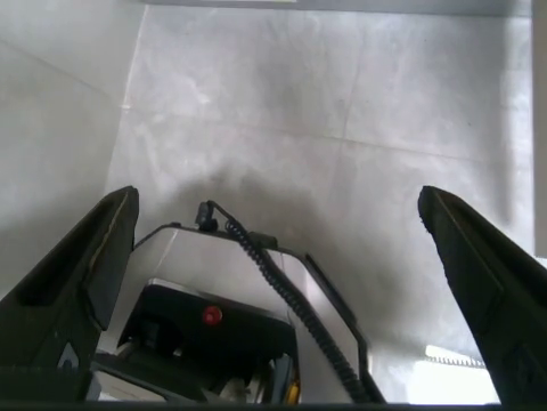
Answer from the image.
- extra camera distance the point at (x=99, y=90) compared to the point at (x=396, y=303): 11.8 cm
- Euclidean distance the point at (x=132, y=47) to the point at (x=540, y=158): 89.7 cm
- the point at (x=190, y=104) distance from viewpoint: 89.5 cm
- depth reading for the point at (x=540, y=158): 55.7 cm
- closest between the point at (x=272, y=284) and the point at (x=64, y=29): The point at (x=272, y=284)
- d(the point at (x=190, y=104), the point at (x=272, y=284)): 54.4 cm
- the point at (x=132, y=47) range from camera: 93.1 cm
